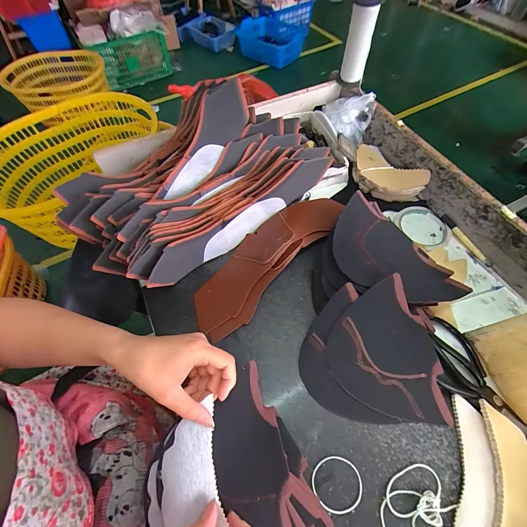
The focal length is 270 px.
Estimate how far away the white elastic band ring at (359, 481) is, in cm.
30.2
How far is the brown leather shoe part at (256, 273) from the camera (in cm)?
43.2
